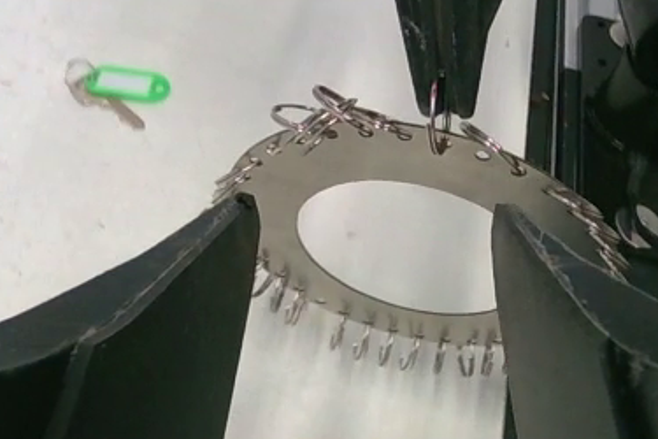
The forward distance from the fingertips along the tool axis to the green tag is 19.9 cm.
